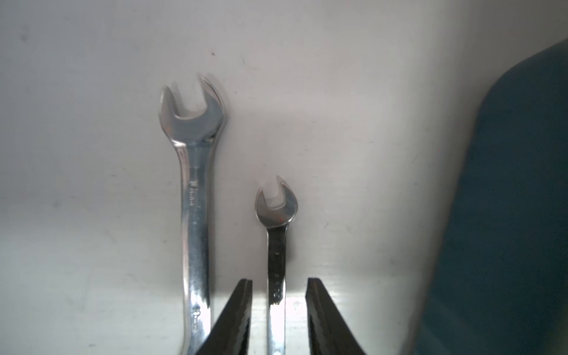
the wrench at (192, 133) lateral position vs fingertips - Left: 4.8cm
depth of the wrench at (192, 133) - 10.6cm
